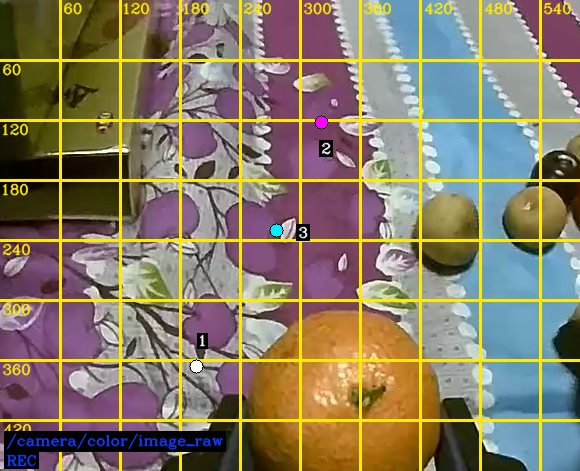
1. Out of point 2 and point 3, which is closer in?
point 3
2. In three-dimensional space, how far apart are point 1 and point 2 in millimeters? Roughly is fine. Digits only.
126
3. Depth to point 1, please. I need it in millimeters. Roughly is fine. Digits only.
153
